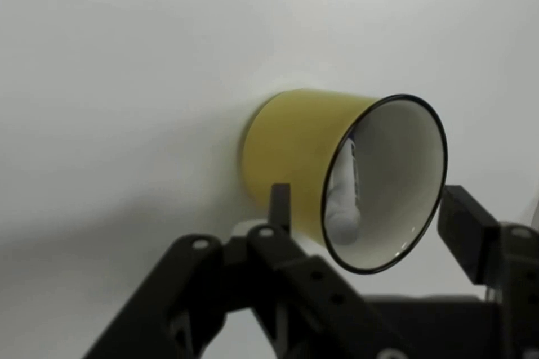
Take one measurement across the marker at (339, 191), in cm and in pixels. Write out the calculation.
Real size: about 1.3 cm
Opposite edges: (326, 191), (356, 191)
Size in pixels = 356 - 326 = 30 px
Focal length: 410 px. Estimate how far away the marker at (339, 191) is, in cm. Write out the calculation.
Distance from the camera = focal length * real size / size in pixels = 410 * 1.3 / 30 = 17.8 cm
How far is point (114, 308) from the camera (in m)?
0.228
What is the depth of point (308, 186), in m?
0.188
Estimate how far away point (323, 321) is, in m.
0.081
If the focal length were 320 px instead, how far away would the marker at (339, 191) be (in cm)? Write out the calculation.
Distance from the camera = focal length * real size / size in pixels = 320 * 1.3 / 30 = 13.9 cm
